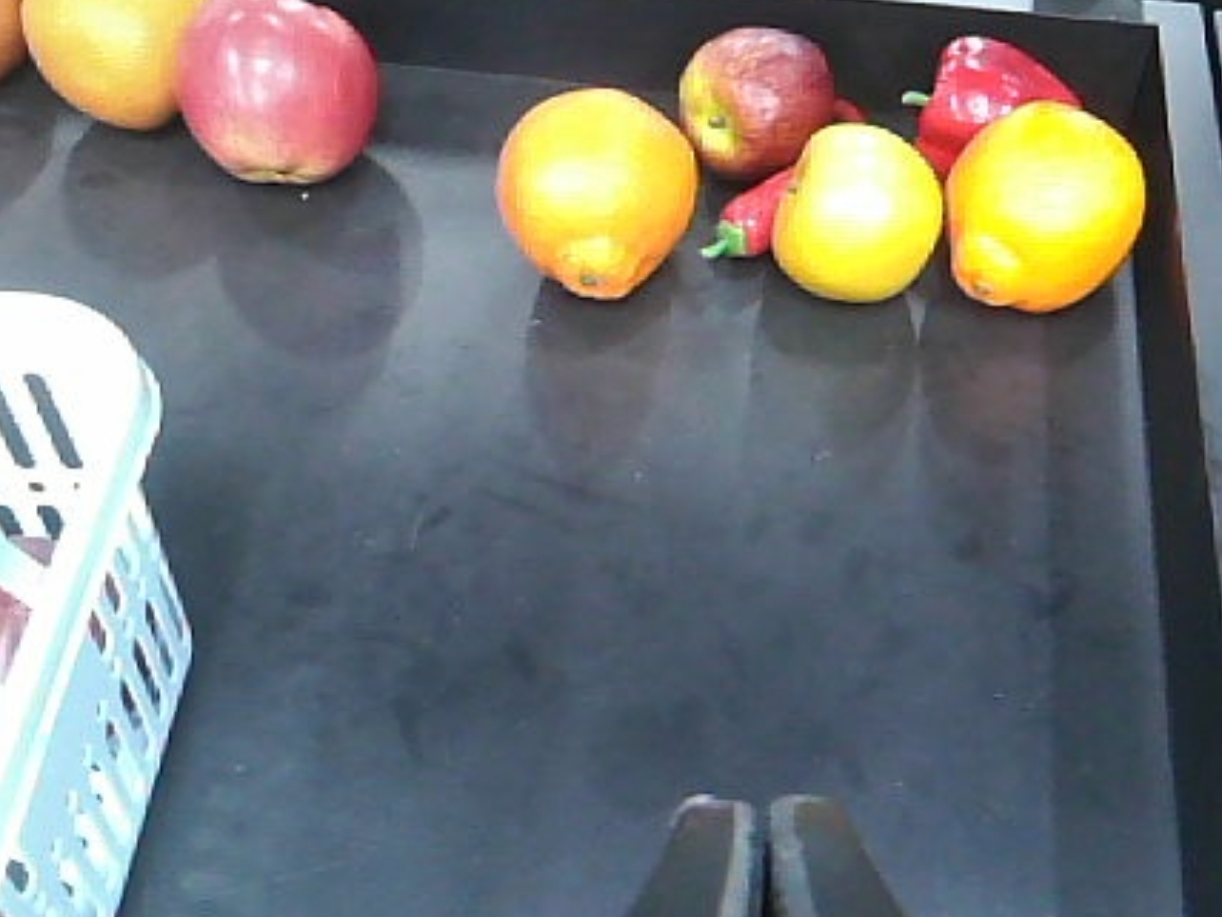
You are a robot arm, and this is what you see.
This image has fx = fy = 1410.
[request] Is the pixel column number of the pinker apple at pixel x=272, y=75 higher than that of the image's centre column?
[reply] No.
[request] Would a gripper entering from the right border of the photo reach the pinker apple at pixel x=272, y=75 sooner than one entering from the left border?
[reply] No.
